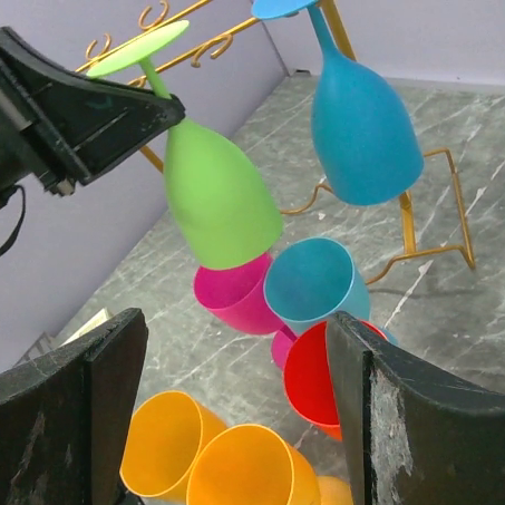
1. Verify: TCP axis passes within 3 centimetres of the stem @ <156, 83>. (Y/N)
N.
2. Is the gripper to the left of the pink bowl @ <230, 292> in the image? (Y/N)
N.
3. Teleop check — nudging the hand 30 centimetres forward, would it still be short of the pink bowl @ <230, 292>? (Y/N)
N.
4. how much further does the gripper need to advance to be level with the stem @ <156, 83>
Tell me briefly.
Approx. 19.6 centimetres.
